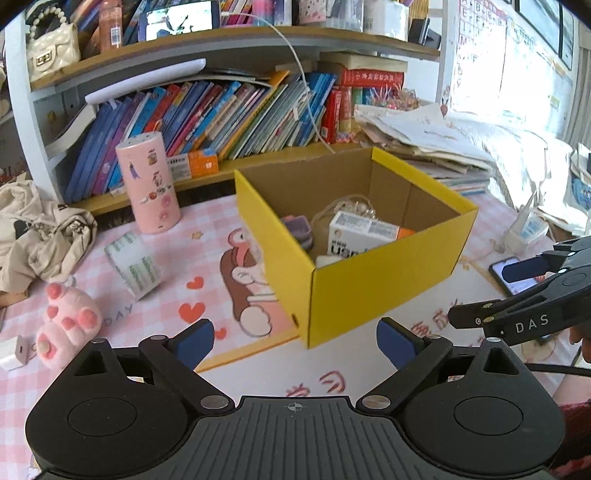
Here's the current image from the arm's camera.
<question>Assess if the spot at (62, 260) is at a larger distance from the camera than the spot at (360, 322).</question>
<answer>yes</answer>
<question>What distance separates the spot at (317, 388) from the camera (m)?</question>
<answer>The depth is 0.247 meters.</answer>
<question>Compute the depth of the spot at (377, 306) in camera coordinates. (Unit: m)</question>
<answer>Estimated at 0.292 meters.</answer>
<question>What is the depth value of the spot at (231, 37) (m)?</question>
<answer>The camera is 0.390 meters from the spot at (231, 37).</answer>
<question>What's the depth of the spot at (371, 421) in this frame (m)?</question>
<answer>0.053 meters or so.</answer>
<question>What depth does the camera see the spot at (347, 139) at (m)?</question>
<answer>Close to 0.669 meters.</answer>
